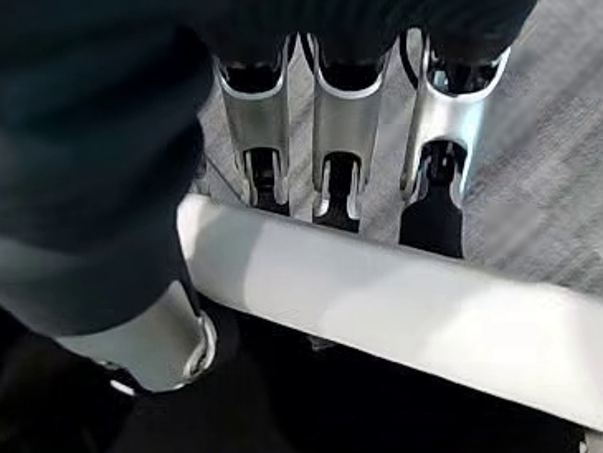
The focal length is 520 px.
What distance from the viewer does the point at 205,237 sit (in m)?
0.10

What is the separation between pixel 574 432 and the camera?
0.11 metres

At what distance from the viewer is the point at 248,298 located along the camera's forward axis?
0.310ft

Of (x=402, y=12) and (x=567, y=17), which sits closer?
(x=402, y=12)

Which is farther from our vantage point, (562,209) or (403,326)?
(562,209)

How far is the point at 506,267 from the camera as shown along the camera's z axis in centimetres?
63.5

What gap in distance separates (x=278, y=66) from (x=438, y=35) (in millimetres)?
45

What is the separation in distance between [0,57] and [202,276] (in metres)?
0.06

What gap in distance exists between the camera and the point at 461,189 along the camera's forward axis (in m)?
0.12

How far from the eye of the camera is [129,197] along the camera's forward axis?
2.45 inches

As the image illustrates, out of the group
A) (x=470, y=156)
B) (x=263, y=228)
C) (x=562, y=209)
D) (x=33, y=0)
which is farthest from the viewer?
(x=562, y=209)

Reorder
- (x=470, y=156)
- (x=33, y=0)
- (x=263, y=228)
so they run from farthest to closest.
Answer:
1. (x=470, y=156)
2. (x=263, y=228)
3. (x=33, y=0)

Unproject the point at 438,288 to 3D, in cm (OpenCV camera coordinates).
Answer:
(2.2, 1.0, 8.5)

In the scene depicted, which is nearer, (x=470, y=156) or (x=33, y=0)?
(x=33, y=0)

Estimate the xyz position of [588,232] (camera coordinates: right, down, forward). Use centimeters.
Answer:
(32.1, 0.8, 59.5)

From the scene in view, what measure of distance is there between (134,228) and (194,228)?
33 millimetres

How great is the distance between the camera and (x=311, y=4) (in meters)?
0.07

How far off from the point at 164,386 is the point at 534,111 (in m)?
0.65

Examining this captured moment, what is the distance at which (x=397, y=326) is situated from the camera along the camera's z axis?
0.09 m

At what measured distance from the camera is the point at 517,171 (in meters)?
0.64

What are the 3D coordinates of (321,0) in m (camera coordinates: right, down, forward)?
(0.002, -0.028, 0.072)

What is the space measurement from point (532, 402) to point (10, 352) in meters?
0.15
